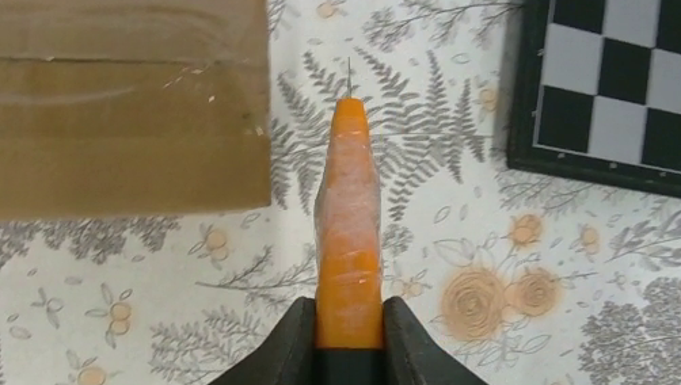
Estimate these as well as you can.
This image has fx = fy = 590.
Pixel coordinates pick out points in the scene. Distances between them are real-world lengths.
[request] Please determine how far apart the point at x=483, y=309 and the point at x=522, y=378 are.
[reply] 51 millimetres
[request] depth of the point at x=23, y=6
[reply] 205 millimetres
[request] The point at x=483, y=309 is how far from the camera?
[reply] 345 millimetres
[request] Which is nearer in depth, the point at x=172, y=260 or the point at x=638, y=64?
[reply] The point at x=172, y=260
